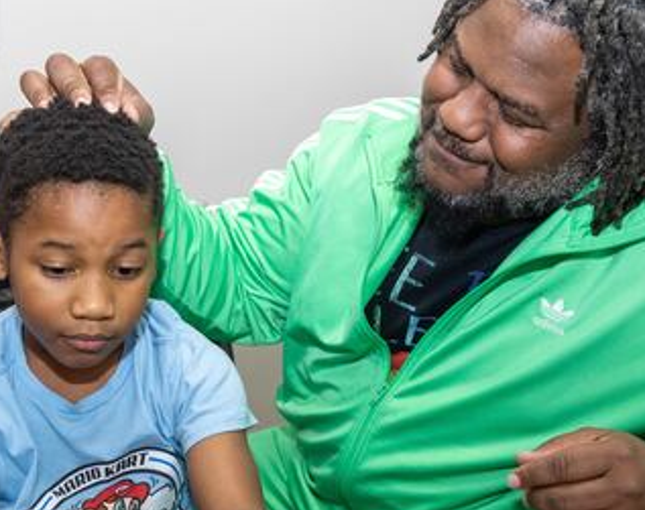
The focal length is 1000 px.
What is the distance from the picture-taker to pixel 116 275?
1.12 metres

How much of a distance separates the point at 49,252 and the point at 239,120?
1607mm

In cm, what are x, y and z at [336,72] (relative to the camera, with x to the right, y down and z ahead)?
(4, -49, 275)

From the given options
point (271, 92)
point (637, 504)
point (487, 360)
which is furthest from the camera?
point (271, 92)

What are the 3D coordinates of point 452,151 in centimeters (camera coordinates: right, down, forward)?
(17, -13, 129)

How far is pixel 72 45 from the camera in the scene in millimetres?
2454

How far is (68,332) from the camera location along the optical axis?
1087 mm

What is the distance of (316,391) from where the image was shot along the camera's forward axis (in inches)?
55.5

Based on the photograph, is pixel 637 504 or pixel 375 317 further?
pixel 375 317

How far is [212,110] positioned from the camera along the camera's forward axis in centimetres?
262

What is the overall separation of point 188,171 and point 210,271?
1.19 m

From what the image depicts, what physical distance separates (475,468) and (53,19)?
165 cm

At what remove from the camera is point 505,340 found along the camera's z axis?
126 cm

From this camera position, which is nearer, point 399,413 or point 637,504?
point 637,504

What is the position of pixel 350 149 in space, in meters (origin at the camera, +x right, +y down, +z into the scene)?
(0.04, -0.16, 1.50)

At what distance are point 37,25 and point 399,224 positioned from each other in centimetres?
138

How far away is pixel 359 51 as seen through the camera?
277 cm

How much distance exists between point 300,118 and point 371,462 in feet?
5.19

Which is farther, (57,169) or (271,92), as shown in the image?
(271,92)

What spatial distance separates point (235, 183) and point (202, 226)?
48.8 inches

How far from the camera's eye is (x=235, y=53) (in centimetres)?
262

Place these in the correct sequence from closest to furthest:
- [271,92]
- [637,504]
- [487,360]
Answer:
[637,504] → [487,360] → [271,92]

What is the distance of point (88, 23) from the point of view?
8.06 feet
